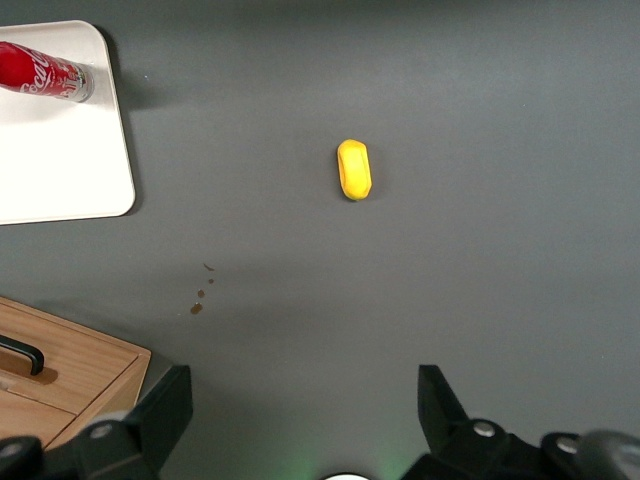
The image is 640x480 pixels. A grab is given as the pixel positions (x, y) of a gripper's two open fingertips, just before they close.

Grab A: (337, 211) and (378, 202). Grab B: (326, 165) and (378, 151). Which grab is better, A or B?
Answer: B

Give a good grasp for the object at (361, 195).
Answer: [[332, 172], [375, 167]]

